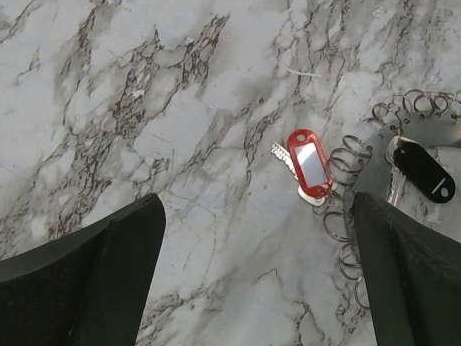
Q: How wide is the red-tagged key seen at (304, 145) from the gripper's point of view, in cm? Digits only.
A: 2.2
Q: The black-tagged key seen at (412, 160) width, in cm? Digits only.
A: 2.1
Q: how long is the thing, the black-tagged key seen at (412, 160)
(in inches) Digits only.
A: 2.0
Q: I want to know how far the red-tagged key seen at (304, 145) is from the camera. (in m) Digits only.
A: 0.271
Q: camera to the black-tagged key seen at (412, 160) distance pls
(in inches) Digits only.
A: 10.2
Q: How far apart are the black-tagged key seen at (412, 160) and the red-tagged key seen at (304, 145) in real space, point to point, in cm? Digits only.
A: 7.3
